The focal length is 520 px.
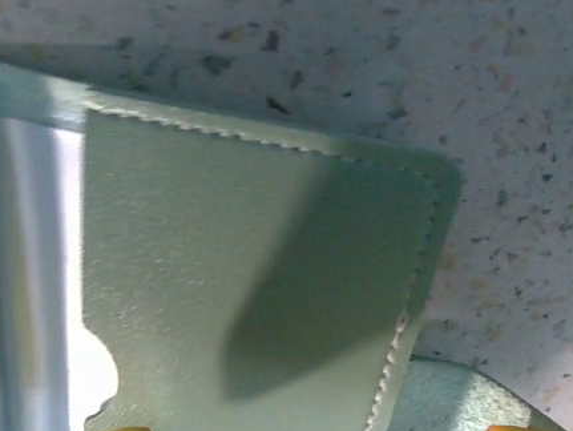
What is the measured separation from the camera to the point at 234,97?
91 mm

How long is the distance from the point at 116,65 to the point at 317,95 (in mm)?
33

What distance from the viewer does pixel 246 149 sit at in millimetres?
83

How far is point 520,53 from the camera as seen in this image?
0.088 meters

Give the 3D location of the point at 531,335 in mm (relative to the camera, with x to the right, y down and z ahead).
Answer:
(52, 26, 107)

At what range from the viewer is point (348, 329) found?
0.299 feet

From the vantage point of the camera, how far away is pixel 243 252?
0.290ft

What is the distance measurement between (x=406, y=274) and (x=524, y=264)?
0.031 m

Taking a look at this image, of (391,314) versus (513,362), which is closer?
(391,314)

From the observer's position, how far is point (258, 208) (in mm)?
86

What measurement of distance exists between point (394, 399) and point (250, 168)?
5.1 cm

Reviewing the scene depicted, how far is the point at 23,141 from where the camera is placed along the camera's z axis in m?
0.090

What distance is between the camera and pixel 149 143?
3.31 inches

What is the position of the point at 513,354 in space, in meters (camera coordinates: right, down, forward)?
(0.049, 0.030, 0.109)

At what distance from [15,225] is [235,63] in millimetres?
48

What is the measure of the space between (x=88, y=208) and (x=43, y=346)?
3.3cm

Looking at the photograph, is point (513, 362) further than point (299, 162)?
Yes

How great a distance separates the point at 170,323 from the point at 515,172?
0.226ft

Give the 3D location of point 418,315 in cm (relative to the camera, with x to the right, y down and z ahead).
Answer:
(2.3, 1.7, 8.9)

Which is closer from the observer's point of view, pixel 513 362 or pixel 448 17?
pixel 448 17

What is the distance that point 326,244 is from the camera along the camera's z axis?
8.7cm
